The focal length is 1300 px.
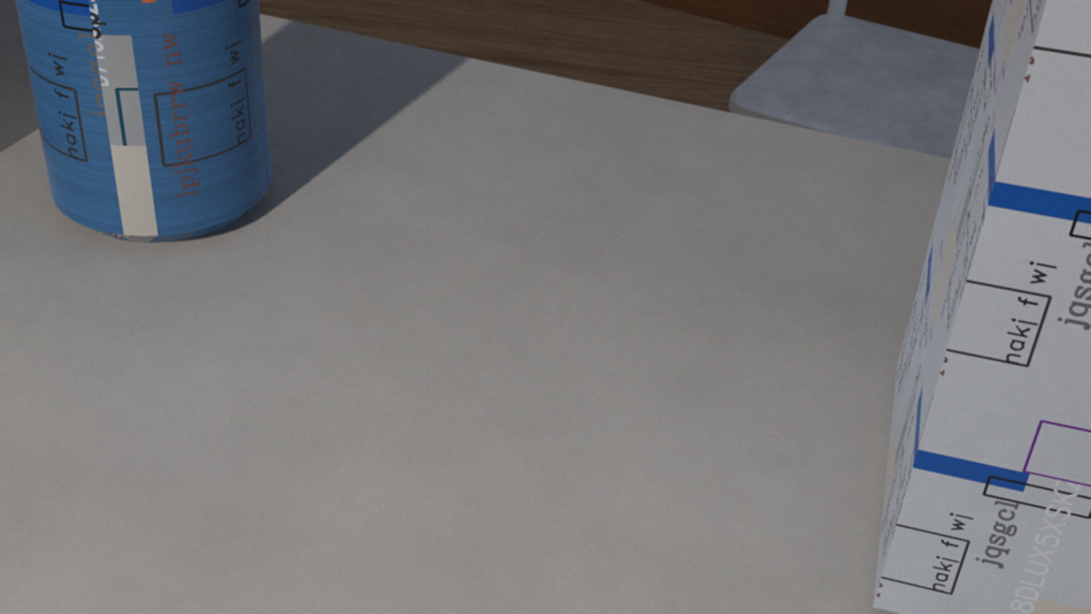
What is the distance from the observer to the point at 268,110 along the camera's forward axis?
0.456 m

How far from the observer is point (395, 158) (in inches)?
17.04

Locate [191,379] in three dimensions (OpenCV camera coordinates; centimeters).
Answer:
(-9.0, 1.9, 33.1)

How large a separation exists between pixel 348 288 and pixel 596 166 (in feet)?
0.353

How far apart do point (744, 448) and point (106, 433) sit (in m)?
0.155

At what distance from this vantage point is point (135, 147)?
0.358 meters

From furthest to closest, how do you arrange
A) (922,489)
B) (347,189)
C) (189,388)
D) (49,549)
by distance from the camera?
(347,189) > (189,388) > (49,549) > (922,489)

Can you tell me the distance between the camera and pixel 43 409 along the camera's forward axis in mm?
318

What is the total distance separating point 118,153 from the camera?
1.177 feet

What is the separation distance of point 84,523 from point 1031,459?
19.9 cm

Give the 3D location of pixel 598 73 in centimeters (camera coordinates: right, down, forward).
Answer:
(12.3, -53.8, 299.9)

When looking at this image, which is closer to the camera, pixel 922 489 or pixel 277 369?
pixel 922 489

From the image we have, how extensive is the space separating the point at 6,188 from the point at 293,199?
0.089 m

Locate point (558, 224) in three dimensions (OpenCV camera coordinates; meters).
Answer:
(0.004, -0.026, 0.403)

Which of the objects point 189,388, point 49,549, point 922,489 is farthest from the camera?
point 189,388

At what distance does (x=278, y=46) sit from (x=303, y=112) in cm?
5.8

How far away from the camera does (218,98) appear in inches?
14.23

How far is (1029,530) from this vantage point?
256 millimetres

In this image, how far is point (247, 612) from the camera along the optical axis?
269 millimetres

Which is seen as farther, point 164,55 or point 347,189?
point 347,189

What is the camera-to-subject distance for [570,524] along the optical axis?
0.969 feet

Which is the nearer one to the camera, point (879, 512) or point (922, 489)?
point (922, 489)

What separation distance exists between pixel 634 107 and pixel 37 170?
0.673 ft
